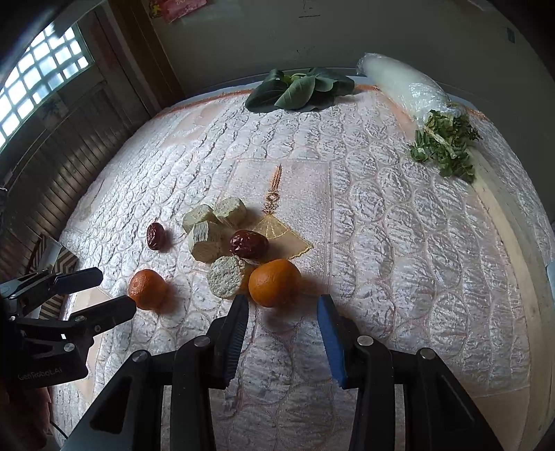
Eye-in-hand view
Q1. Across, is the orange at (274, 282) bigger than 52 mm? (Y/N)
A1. N

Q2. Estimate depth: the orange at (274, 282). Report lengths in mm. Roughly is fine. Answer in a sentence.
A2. From the lens, the orange at (274, 282) is about 113 mm away.

